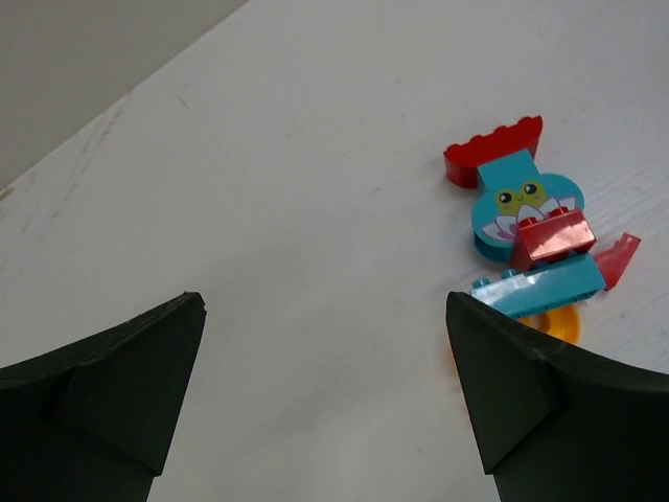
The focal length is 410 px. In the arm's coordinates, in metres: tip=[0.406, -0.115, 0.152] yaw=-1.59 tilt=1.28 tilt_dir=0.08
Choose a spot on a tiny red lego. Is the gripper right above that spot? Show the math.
Tiny red lego: pixel (560, 235)
Where the gripper would land: (394, 352)
Offset right in the picture ≈ 0.098 m
Offset up in the picture ≈ 0.042 m
Picture right, in the arm's axes = (cos(yaw), sin(yaw)) = (cos(-1.59), sin(-1.59)) = (-0.019, -1.000)
Picture up, in the arm's axes = (-sin(yaw), cos(yaw)) = (1.000, -0.019)
Move = offset right × picture right + offset up × picture up = 0.098 × (-0.019, -1.000) + 0.042 × (1.000, -0.019) = (0.040, -0.099) m
New position = tip + move = (0.406, -0.115) + (0.040, -0.099) = (0.446, -0.214) m
Length of the move = √(0.040² + (-0.099)²) = 0.107 m
Lined up (within 0.02 m)? 0.107 ≥ 0.02, so no
